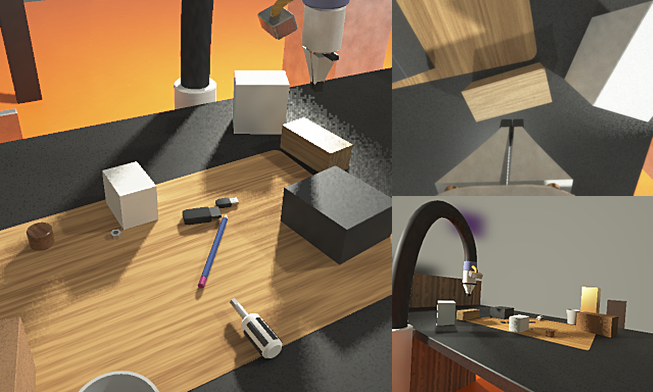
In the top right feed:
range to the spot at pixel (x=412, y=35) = 187 mm
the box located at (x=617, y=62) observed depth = 121 mm
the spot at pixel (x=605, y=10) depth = 188 mm
